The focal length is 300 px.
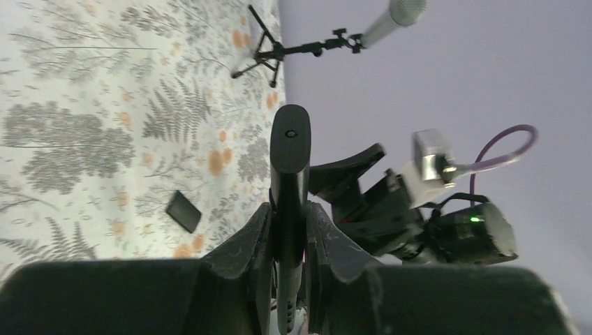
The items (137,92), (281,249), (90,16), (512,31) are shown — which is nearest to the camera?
(281,249)

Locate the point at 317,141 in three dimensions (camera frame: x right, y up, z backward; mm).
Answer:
(60, 86, -879)

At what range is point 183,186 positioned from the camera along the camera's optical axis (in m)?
0.460

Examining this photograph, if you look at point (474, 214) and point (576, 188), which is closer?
point (474, 214)

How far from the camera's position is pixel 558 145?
0.682 meters

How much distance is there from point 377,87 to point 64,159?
700 millimetres

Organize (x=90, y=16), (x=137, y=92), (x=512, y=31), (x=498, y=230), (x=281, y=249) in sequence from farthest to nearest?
(x=512, y=31) → (x=137, y=92) → (x=90, y=16) → (x=498, y=230) → (x=281, y=249)

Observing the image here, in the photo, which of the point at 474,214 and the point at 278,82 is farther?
the point at 278,82

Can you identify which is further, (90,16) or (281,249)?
(90,16)

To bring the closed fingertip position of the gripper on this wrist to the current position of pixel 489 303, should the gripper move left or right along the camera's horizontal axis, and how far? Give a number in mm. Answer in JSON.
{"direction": "right", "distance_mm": 22}

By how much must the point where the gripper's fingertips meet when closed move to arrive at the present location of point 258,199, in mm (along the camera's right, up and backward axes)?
(-88, -47, -546)

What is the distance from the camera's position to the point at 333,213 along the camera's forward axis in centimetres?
37.6

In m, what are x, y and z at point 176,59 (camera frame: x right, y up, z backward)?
(-0.180, 0.166, -0.445)

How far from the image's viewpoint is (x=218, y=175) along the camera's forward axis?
547 millimetres

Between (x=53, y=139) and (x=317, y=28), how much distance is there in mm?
704

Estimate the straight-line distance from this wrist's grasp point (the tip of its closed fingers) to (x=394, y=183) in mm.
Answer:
208

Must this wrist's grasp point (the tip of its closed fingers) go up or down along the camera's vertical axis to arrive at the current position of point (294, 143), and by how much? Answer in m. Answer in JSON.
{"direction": "up", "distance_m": 0.028}

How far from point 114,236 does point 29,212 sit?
0.092 m

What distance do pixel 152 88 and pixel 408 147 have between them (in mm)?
633

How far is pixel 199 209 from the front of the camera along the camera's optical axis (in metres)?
0.495

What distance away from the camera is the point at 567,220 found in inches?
27.81

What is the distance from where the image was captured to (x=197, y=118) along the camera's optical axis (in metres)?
0.494

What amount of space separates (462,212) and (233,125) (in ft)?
1.421

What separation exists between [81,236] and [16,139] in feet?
0.365

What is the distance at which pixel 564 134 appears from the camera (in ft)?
2.207

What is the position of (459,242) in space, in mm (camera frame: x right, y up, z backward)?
(167, -74, -306)

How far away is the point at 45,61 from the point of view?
0.281m
